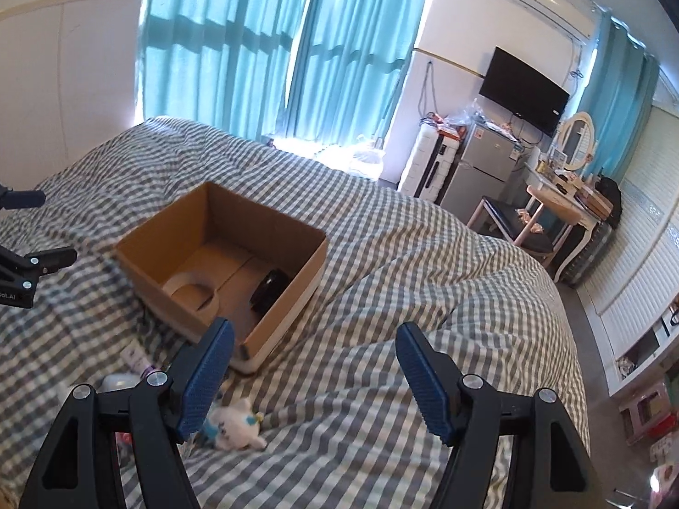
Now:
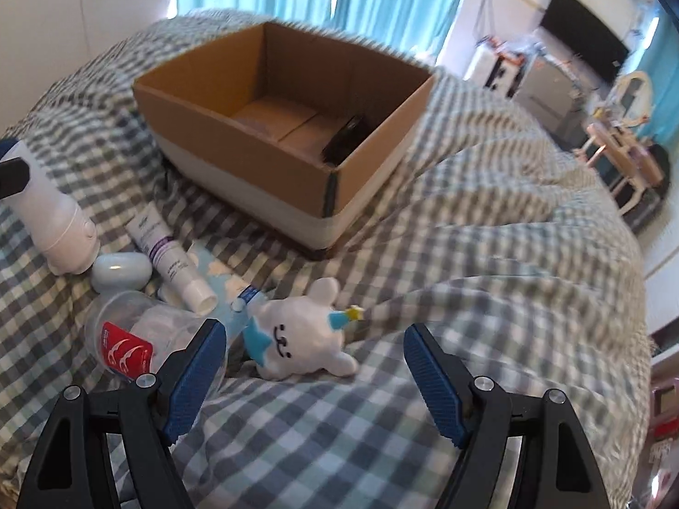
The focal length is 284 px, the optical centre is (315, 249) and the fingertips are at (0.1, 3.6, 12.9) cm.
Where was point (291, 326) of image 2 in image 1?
[227, 423]
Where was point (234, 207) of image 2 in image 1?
[192, 342]
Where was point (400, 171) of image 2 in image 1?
[311, 304]
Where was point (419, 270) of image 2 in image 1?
[312, 385]
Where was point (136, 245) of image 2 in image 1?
[129, 367]
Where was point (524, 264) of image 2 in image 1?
[391, 375]
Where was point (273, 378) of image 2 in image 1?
[222, 449]
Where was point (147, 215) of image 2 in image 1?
[134, 347]
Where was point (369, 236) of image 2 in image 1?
[284, 360]
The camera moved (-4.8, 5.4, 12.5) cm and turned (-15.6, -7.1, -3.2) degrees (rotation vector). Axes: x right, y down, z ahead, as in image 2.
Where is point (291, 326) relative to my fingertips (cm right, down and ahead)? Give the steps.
Same point in image 1: (227, 423)
Lens distortion: too large to triangulate
Depth by eye ≈ 14.4 cm
Right of the camera = (x − centre x) × depth / focal length = (291 − 315) × 14.4 / 284 = -1.2 cm
Down from the camera = (y − centre y) × depth / focal length = (326 − 249) × 14.4 / 284 = 3.9 cm
From the fingertips = (right, down, depth) − fingertips = (-1.2, 3.9, 14.4) − (0.1, 3.6, 12.9) = (-1.3, 0.3, 1.5) cm
Between the fingers? maybe
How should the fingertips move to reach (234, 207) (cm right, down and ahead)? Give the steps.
Same point in image 1: (192, 342)
Lens distortion: too large to triangulate
Depth by eye ≈ 23.9 cm
Right of the camera ≈ -7.1 cm
Down from the camera ≈ -3.6 cm
From the fingertips = (right, down, depth) − fingertips = (-7.1, -3.6, 23.9) − (0.1, 3.6, 12.9) = (-7.2, -7.2, 11.0) cm
Between the fingers? no
